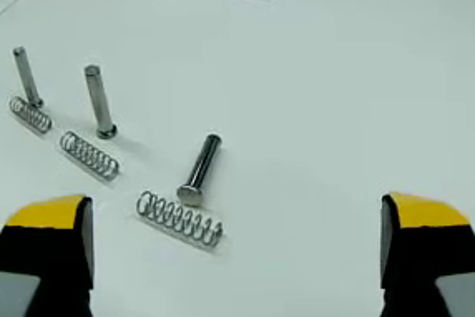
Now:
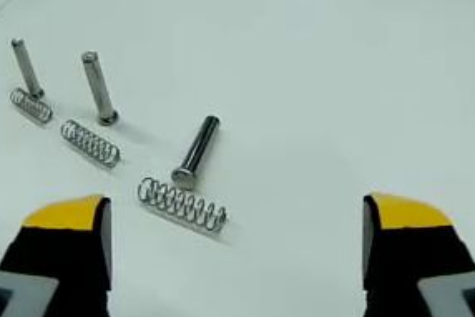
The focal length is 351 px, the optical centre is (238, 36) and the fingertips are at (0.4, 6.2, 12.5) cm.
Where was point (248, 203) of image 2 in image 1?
[248, 221]
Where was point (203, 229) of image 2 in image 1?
[200, 244]
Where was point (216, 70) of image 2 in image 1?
[216, 88]
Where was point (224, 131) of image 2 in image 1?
[226, 149]
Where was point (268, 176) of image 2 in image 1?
[266, 195]
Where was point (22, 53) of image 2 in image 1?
[23, 62]
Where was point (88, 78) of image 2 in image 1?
[90, 91]
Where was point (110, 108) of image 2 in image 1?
[109, 122]
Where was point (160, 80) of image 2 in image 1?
[160, 96]
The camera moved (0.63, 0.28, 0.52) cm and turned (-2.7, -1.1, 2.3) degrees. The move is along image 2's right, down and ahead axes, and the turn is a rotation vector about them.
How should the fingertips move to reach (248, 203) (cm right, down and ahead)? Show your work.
Same point in image 1: (248, 221)
Lens distortion: too large to triangulate
Depth ≈ 18.2 cm
Right of the camera ≈ 0.6 cm
Down from the camera ≈ 9.4 cm
Offset = (right, down, depth) - fingertips = (0.6, 9.4, 18.2) - (0.4, 6.2, 12.5) = (0.2, 3.2, 5.7) cm
Between the fingers? no
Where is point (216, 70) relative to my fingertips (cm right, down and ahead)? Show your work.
Same point in image 1: (216, 88)
Lens distortion: small
Without the rotation = (216, 88) rotated by (2.7, 1.1, -2.3) degrees = (225, 72)
Disparity in x = 225 - 216 = 9 px, too small to triangulate
Depth ≈ 30.8 cm
Right of the camera = (x - centre x) · depth / focal length = (216 - 238) · 30.8 / 351 = -1.9 cm
Down from the camera = (y - centre y) · depth / focal length = (70 - 36) · 30.8 / 351 = 3.0 cm
Offset = (right, down, depth) - fingertips = (-1.9, 3.0, 30.8) - (0.4, 6.2, 12.5) = (-2.3, -3.2, 18.3) cm
Between the fingers? no
